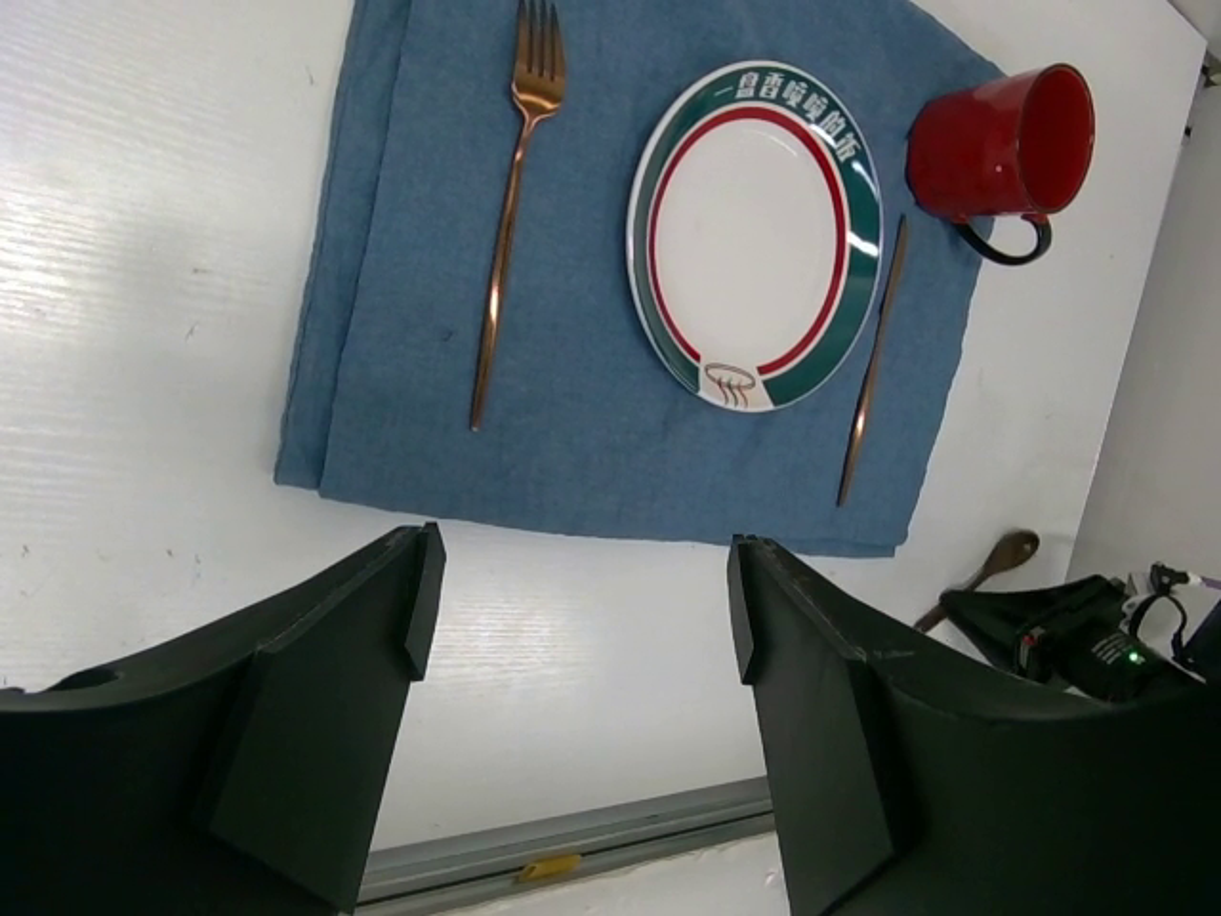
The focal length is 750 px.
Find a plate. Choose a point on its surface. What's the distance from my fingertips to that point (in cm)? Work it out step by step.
Where the fingertips would meet: pixel (579, 549), depth ~ 14.9 cm
Plate: pixel (756, 205), depth ~ 45.4 cm
Ahead = object depth - fingertip depth = 45.4 - 14.9 = 30.5 cm
Right of the fingertips ~ 9.5 cm
Down from the fingertips ~ -17.4 cm
Straight-line distance = sqrt(ahead**2 + right**2 + down**2) = sqrt(30.5**2 + 9.5**2 + (-17.4)**2) = 36.4 cm
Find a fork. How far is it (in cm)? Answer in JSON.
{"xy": [540, 48], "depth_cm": 36.1}
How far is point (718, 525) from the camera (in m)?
0.49
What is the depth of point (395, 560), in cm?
13.0
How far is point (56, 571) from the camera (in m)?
0.31
